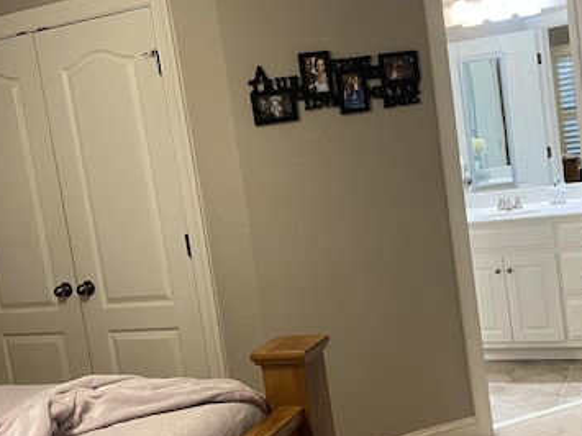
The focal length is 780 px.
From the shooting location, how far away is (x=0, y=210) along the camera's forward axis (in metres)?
3.53

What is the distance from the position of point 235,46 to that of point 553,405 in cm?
226

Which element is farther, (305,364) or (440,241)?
(440,241)

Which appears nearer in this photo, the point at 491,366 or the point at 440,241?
the point at 440,241

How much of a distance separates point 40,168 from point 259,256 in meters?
1.07

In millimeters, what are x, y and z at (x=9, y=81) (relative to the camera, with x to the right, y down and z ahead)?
(-1183, -575, 3393)

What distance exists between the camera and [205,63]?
299 cm

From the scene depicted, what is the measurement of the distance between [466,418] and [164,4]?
2.10 metres

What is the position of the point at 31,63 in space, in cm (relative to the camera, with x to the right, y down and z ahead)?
(-107, -64, 332)

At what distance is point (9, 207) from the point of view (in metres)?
3.50

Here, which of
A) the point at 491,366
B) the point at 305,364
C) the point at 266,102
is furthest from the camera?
the point at 491,366

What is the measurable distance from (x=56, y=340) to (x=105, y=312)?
319 millimetres

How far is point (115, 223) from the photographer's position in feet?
10.8

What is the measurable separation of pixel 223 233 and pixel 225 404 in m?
1.28

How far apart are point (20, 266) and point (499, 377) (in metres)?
2.55

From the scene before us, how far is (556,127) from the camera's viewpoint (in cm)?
459

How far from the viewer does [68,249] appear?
3403mm

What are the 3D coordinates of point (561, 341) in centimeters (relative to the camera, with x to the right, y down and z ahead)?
(152, 70, 428)

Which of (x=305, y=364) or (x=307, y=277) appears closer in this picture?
(x=305, y=364)

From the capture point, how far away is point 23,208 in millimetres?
3474

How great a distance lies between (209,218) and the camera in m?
3.06

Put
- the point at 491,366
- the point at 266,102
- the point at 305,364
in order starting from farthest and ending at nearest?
the point at 491,366 → the point at 266,102 → the point at 305,364

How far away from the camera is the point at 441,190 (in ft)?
10.5
